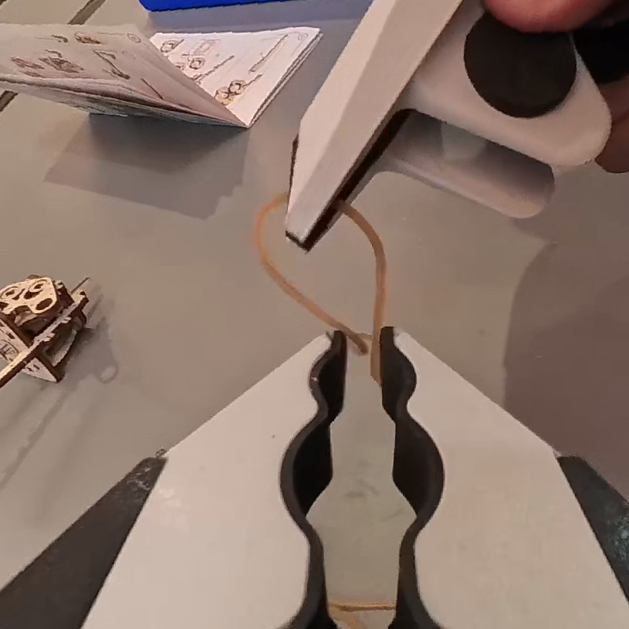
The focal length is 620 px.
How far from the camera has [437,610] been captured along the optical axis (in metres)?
0.07

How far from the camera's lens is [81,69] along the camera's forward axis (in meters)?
0.40

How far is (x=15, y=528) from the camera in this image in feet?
0.90

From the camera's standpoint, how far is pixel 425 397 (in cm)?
10.8

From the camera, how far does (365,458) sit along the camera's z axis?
0.23 metres

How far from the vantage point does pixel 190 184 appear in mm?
391

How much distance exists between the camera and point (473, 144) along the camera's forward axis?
0.563 feet

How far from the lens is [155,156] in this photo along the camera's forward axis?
1.395 feet
